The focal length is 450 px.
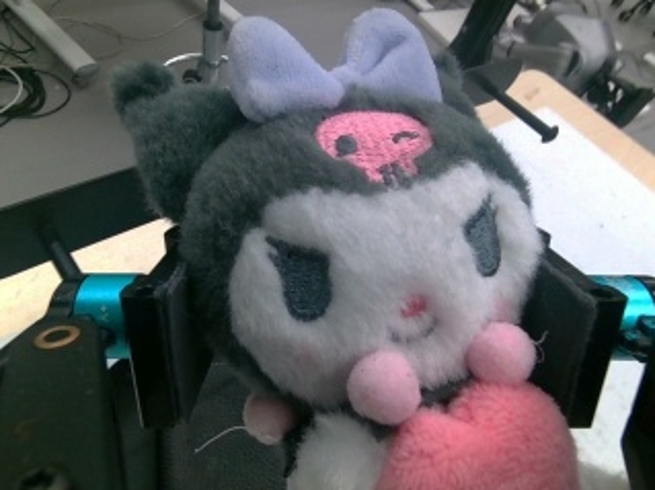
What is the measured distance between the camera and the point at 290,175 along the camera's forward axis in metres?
0.074

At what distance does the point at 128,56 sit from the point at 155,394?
1.685 meters

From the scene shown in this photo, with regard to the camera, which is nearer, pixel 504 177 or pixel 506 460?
pixel 506 460

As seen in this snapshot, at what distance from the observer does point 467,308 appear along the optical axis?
0.074m

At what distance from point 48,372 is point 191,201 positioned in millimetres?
36

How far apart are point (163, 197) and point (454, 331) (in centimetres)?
6.1

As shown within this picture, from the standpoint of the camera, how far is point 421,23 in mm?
2014

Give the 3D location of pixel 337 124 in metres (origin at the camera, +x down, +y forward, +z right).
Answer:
(-0.022, 0.081, 0.002)

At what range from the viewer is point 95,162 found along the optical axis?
3.934 feet

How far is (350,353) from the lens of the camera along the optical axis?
2.76 inches

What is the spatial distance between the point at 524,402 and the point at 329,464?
32 millimetres

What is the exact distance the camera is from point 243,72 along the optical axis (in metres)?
0.082

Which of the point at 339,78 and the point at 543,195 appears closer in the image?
the point at 339,78

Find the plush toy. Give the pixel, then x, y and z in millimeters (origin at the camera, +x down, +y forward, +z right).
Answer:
[360, 265], at (3, 69, 5)

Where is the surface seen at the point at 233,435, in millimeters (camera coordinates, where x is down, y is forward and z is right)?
(116, 267, -57)

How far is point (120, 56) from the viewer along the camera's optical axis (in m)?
1.474

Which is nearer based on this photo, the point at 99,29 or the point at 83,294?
the point at 83,294

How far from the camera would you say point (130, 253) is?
33.9 centimetres
